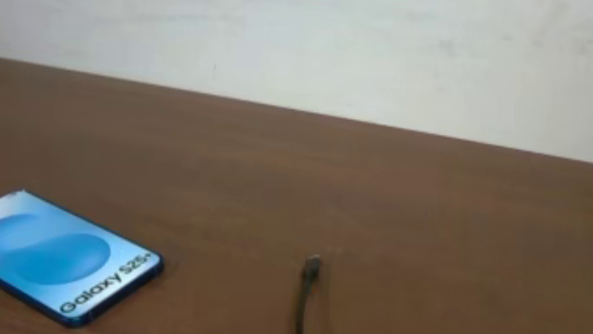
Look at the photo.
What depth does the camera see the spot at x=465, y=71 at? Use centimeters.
58.9 centimeters
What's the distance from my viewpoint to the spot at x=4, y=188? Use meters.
0.506 meters
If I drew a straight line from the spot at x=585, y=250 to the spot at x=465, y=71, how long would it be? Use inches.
9.4 inches
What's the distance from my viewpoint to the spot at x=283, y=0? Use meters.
0.636 meters
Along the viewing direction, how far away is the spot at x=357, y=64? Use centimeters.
63.3 centimeters
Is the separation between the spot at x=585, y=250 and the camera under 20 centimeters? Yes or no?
no
